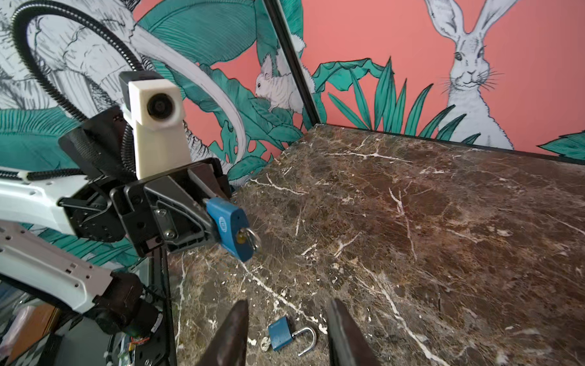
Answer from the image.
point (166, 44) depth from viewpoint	605 millimetres
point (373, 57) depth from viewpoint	576 millimetres
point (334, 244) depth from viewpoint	441 millimetres
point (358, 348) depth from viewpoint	63 millimetres
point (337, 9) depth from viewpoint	577 millimetres
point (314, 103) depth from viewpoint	881 millimetres
